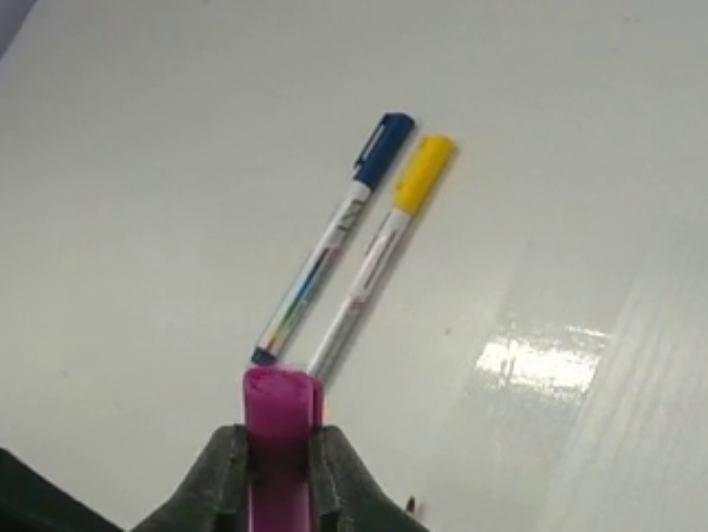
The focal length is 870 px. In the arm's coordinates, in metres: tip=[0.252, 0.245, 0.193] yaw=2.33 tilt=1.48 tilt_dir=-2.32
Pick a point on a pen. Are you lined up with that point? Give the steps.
Pen: pixel (387, 142)
Spot straight below the gripper: (279, 445)
Gap right in the image ≈ -0.048 m, after correcting for the viewing angle (in raw pixels, the point is right of the landing spot)
Gap up in the image ≈ 0.240 m
Image right, in the arm's axes = (cos(yaw), sin(yaw)) = (cos(2.33), sin(2.33)) = (-0.688, 0.725)
Image up, in the arm's axes = (-sin(yaw), cos(yaw)) = (-0.725, -0.688)
Move = gap right · image right + gap up · image up = -0.048 · (-0.688, 0.725) + 0.240 · (-0.725, -0.688) = (-0.141, -0.200) m
Goal = tip + move = (0.252, 0.245) + (-0.141, -0.200) = (0.111, 0.045) m
Distance to move = √((-0.141)² + (-0.200)²) = 0.245 m
Lined up (within 0.02 m)? 0.245 ≥ 0.02, so no
